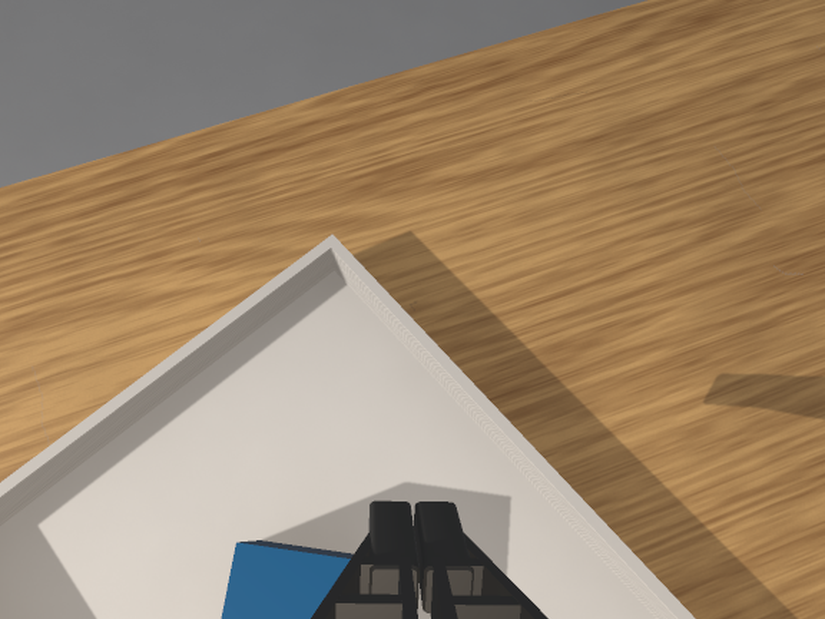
Relative to the jaws, the side-to-side position of the tray seen at <287, 467> is 1.6 in left.
The surface at <702, 204> lies roughly 8.3 in from the fingertips.
The left/right gap between the gripper fingers and the surface at <431, 172> measures 0.7 in right.
In the camera picture, the vertical way to aim at the cube seen at <268, 608> is down.
